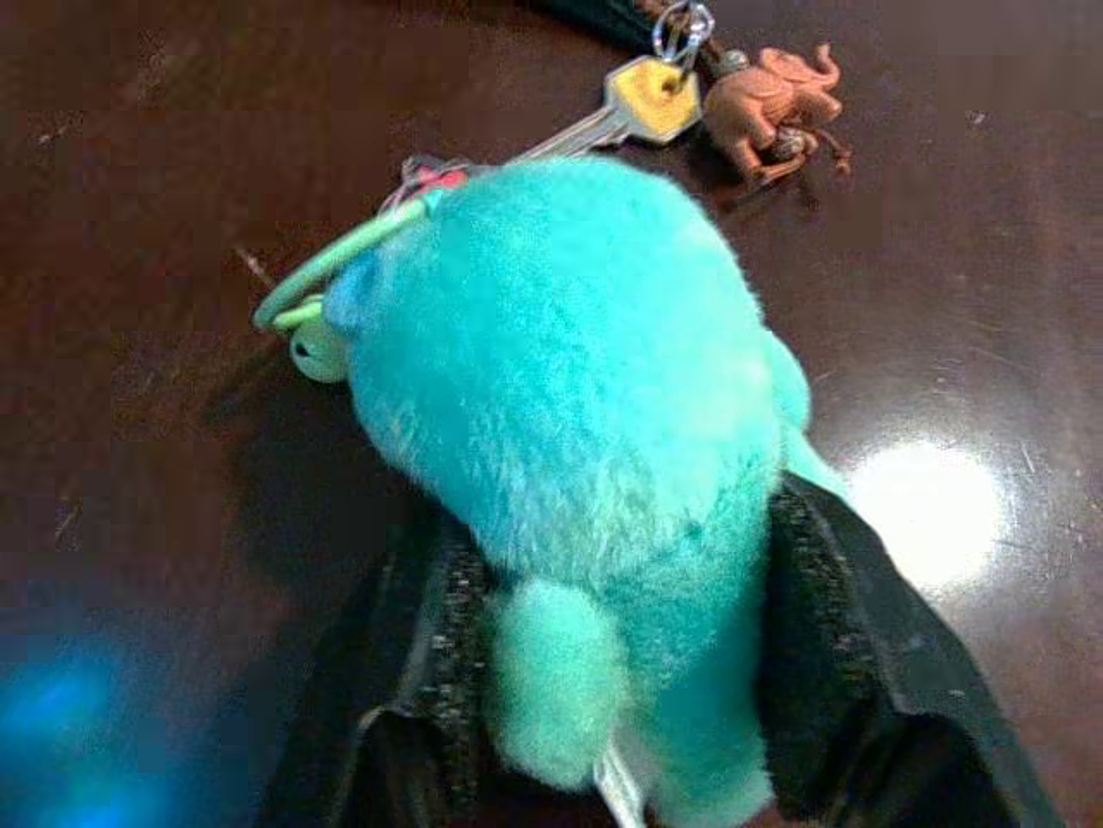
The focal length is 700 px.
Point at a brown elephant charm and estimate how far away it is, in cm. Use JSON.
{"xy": [771, 107], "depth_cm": 15.2}
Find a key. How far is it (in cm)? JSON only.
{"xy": [645, 107], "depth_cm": 16.2}
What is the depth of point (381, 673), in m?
0.068
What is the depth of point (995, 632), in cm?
12.6
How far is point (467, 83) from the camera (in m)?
0.167
